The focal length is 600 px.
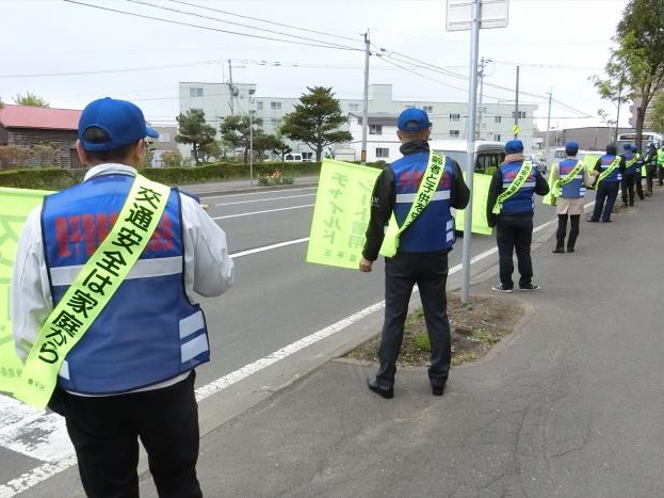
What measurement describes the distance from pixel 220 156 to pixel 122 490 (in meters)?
51.9

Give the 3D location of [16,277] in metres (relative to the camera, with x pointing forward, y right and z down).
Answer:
(2.07, -1.09, 0.10)

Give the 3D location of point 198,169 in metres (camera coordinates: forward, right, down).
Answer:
(31.24, -6.90, -4.14)

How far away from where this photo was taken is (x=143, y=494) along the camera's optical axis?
121 inches

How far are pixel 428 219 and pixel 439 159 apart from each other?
0.43 m

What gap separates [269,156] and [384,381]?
59.5m

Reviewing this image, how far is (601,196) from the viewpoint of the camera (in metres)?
13.7

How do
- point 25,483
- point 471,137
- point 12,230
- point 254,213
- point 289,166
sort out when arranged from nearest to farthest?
1. point 12,230
2. point 25,483
3. point 471,137
4. point 254,213
5. point 289,166

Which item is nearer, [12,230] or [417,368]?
[12,230]

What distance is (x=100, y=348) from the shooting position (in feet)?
6.66

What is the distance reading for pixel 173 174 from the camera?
3012 centimetres

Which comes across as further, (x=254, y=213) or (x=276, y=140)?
(x=276, y=140)

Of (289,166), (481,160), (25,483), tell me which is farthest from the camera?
(289,166)

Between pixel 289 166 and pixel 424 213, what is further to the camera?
pixel 289 166

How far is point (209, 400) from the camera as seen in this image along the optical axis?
4.41m

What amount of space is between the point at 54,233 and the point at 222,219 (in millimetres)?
13768

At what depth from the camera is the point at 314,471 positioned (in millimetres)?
3251

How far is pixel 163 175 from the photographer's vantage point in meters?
29.3

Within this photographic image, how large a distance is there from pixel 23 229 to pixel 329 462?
2.08 m

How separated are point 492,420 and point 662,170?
2563 centimetres

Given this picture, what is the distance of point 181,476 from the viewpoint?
7.40 ft

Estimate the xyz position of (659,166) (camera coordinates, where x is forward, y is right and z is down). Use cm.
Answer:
(2509, 1348, -338)

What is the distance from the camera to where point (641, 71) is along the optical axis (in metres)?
17.5
